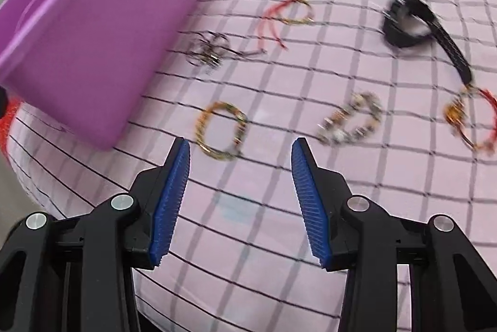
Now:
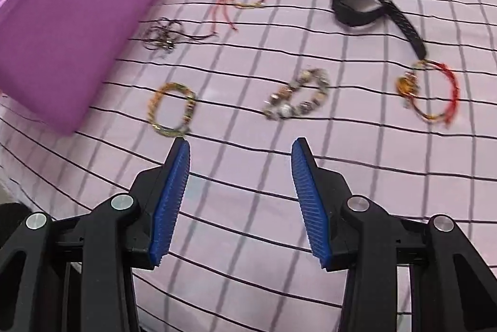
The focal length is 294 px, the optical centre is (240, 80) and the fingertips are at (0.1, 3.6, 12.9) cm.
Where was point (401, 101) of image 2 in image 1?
[449, 128]
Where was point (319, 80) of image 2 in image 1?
[371, 105]
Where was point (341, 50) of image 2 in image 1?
[392, 73]
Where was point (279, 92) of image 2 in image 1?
[333, 116]
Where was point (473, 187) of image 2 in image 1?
out of view
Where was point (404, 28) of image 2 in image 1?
[451, 53]
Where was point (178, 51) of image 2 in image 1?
[224, 68]
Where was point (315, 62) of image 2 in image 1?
[367, 86]
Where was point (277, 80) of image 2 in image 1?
[330, 103]
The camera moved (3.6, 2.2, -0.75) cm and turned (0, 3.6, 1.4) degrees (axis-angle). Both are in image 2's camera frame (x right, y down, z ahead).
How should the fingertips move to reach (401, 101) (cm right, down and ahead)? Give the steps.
In image 1: (449, 128)
Lens distortion: too large to triangulate
Estimated depth ≈ 24.8 cm
Right of the camera ≈ 15.2 cm
Down from the camera ≈ 2.0 cm
From the fingertips = (right, down, depth) - fingertips = (15.2, 2.0, 24.8) - (0.1, 3.6, 12.9) = (15.1, -1.6, 11.9) cm
Would the fingertips close on that exact spot? no
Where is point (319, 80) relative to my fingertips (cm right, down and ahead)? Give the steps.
In image 1: (371, 105)
Lens distortion: too large to triangulate
Estimated depth ≈ 29.0 cm
Right of the camera ≈ 8.0 cm
Down from the camera ≈ 0.0 cm
From the fingertips = (right, down, depth) - fingertips = (8.0, 0.0, 29.0) - (0.1, 3.6, 12.9) = (7.9, -3.6, 16.1) cm
Would the fingertips close on that exact spot? no
